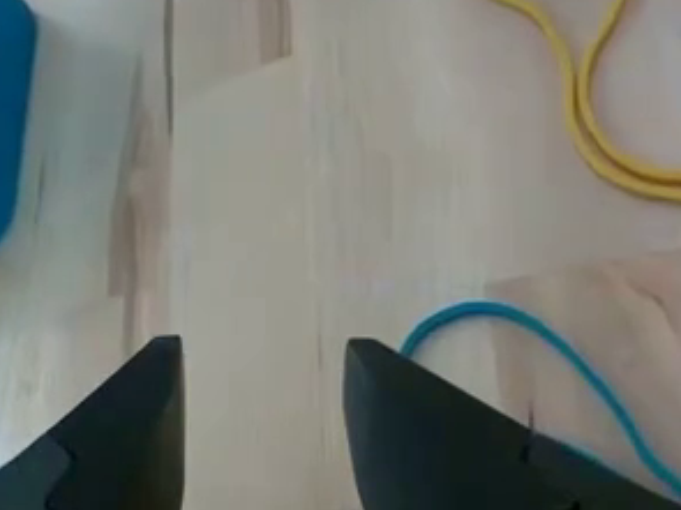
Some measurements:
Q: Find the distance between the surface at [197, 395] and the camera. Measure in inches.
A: 7.8 in.
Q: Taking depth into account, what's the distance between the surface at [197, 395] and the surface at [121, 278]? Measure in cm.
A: 4.8 cm.
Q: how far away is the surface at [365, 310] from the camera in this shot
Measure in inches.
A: 7.4 in.
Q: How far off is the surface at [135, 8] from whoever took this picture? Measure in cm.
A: 25.8 cm.
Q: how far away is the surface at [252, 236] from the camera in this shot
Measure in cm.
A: 20.7 cm.
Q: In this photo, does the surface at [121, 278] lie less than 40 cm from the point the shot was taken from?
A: Yep.
